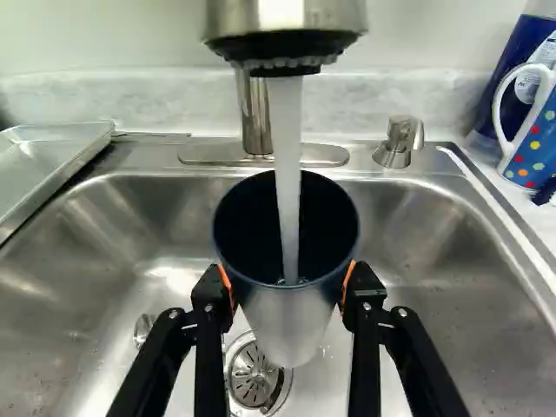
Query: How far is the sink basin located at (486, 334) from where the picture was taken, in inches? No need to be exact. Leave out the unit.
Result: 8
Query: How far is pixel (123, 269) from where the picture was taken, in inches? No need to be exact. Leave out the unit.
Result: 14
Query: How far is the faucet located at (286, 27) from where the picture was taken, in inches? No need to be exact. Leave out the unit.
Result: 2
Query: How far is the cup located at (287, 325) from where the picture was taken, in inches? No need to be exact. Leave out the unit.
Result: 5
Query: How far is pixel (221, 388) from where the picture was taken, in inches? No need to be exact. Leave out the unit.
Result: 3
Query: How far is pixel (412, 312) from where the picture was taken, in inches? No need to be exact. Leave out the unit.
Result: 5
